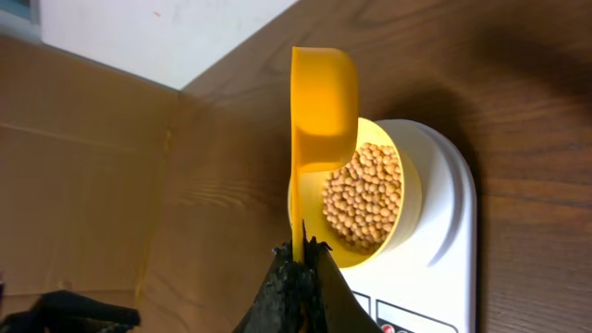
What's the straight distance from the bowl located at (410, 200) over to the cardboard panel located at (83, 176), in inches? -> approx. 34.1 in
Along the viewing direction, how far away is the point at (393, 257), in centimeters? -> approx. 23.8 cm
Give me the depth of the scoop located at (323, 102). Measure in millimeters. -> approx. 113 mm
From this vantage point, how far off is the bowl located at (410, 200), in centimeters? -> approx. 20.1 cm
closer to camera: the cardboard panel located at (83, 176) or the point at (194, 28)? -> the point at (194, 28)
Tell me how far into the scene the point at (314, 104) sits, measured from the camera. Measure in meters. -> approx. 0.113 m
